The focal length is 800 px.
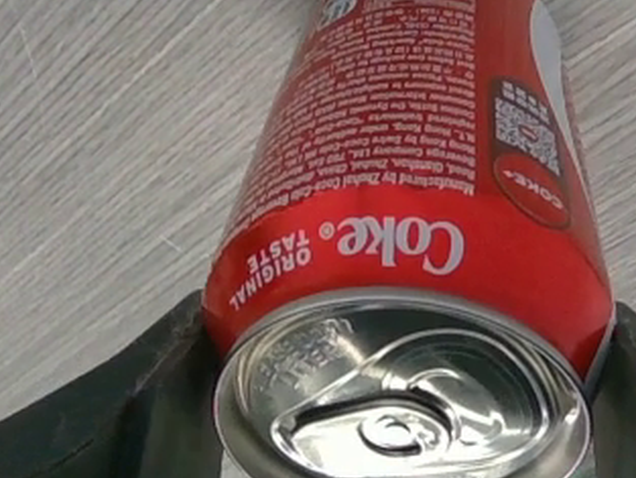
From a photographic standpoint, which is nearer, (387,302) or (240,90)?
(387,302)

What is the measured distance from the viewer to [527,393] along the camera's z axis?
0.369ft

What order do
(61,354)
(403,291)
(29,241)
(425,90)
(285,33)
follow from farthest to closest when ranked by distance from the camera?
(61,354), (29,241), (285,33), (425,90), (403,291)

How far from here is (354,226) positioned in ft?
0.37

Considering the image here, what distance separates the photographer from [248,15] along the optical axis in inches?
7.92

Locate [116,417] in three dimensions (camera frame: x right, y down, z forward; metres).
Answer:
(-0.022, 0.020, 0.092)

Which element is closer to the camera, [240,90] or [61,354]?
[240,90]

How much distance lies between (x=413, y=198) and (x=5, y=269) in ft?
0.65

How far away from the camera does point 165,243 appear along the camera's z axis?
25.5 centimetres

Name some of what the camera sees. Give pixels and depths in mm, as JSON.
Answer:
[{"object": "can", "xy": [415, 186], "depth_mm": 114}]

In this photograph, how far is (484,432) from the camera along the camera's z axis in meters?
0.12

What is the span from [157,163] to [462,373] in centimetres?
14.6

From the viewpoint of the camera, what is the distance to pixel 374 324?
10.9 cm

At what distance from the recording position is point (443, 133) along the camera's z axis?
0.403 feet

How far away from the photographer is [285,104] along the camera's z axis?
15.0 centimetres

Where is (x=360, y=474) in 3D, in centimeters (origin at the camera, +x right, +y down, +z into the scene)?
(0.7, 3.7, 12.8)

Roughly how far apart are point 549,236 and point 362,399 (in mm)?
36

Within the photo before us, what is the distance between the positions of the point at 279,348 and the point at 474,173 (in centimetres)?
3.8
